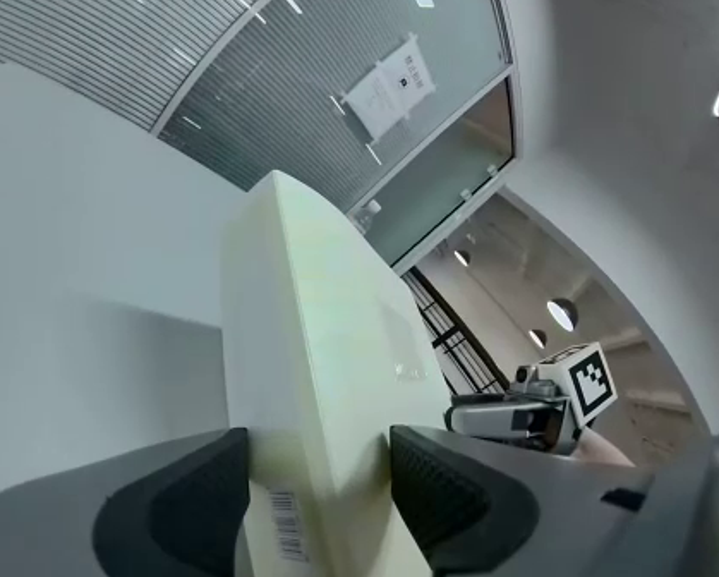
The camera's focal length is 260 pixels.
**How far from the camera would you say the spot at pixel (x=258, y=418) is?**
about 8.9 centimeters

**Is the spot at pixel (x=471, y=181) nearer to the point the photo was taken from than the spot at pixel (x=114, y=289)? True or false?**
false

**how far is the spot at pixel (x=471, y=181) from the spot at pixel (x=114, y=289) in real life**
about 253.4 centimeters

**the depth at the spot at pixel (x=505, y=127)?**
about 185.6 centimeters

**Which is the far one, the spot at pixel (x=369, y=189) or the spot at pixel (x=414, y=438)?**
the spot at pixel (x=369, y=189)

**the depth at the spot at pixel (x=146, y=413)?**
about 12.9 centimeters

